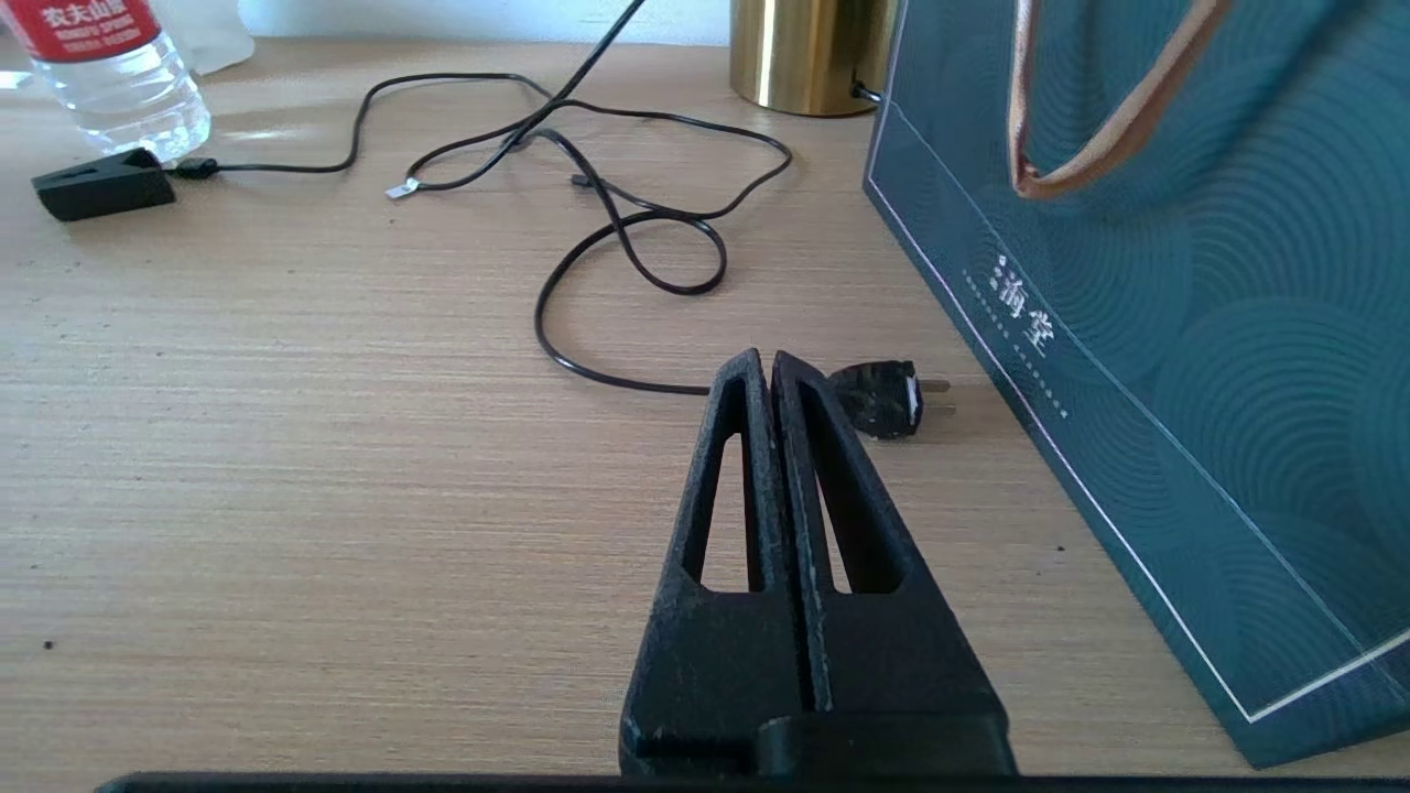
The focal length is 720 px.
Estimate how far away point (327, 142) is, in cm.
42.9
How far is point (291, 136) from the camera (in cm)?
43.6
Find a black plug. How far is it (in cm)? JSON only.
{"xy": [881, 400], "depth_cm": 27.1}
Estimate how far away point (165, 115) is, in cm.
40.6
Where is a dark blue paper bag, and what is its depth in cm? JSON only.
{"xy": [1156, 332], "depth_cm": 21.1}
